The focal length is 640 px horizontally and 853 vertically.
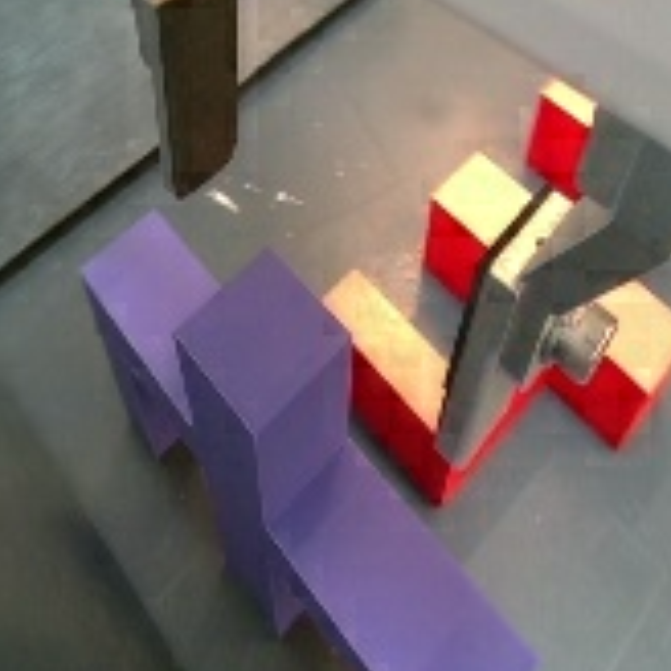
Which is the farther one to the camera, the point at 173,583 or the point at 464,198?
the point at 464,198

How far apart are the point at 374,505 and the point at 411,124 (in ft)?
0.69

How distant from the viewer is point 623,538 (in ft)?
0.77

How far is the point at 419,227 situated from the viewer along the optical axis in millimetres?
305

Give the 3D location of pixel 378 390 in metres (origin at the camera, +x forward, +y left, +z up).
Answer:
(0.238, -0.015, -0.016)

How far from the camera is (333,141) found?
13.10 inches

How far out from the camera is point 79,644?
0.18 m

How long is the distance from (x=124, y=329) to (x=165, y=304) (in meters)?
0.01

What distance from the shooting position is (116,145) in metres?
0.31

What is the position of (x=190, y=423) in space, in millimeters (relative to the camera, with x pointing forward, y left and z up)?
(175, 41, -18)

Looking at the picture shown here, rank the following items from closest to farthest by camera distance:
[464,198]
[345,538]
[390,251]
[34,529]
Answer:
1. [345,538]
2. [34,529]
3. [464,198]
4. [390,251]

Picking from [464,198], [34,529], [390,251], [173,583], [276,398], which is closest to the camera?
[276,398]

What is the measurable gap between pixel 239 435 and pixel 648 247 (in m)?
0.09

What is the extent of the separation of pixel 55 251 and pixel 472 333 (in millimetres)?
237

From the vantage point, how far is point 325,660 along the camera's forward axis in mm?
211

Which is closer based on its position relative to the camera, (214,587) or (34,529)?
(34,529)

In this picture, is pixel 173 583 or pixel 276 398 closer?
pixel 276 398

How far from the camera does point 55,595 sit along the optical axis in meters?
0.19

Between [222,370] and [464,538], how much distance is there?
0.13 meters

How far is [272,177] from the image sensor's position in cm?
32.0

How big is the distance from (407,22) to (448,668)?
303mm

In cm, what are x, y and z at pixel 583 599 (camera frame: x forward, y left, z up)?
(22.4, -8.5, -6.9)

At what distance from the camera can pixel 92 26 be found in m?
0.30
